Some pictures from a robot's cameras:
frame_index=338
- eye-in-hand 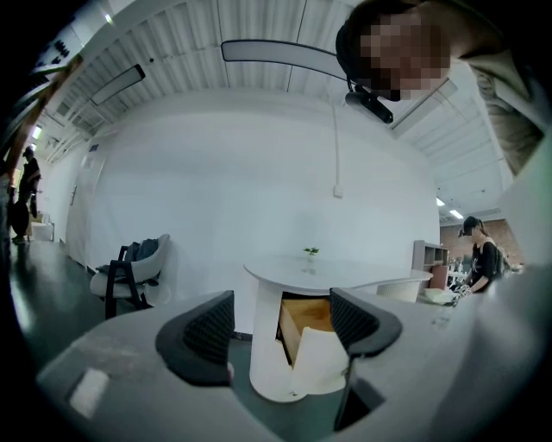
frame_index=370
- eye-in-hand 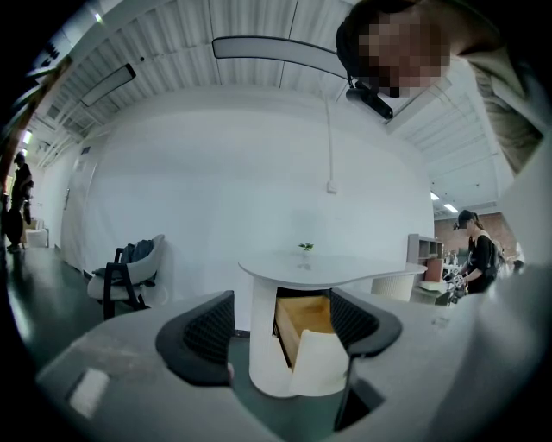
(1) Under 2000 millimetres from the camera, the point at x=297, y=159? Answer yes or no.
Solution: yes
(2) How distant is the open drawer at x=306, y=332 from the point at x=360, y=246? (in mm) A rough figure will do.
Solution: 1051 millimetres
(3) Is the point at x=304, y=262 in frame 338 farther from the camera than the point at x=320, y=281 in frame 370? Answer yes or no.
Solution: yes
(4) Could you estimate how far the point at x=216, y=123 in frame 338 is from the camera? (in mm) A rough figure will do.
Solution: 1003 millimetres
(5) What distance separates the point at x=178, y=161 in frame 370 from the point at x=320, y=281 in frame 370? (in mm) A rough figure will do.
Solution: 1338 millimetres
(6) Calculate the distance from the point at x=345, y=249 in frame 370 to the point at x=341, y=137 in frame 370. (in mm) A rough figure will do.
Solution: 1116 millimetres
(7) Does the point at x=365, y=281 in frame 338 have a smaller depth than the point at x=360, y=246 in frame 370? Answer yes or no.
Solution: yes
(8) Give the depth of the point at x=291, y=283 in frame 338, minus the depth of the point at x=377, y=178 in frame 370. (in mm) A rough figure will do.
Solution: -784 millimetres
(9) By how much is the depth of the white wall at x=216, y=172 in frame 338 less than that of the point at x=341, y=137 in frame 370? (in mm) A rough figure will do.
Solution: 170 millimetres
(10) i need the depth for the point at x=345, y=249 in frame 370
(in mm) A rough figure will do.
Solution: 1004 millimetres
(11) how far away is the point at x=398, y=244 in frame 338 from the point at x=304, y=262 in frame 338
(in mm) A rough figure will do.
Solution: 1057 millimetres
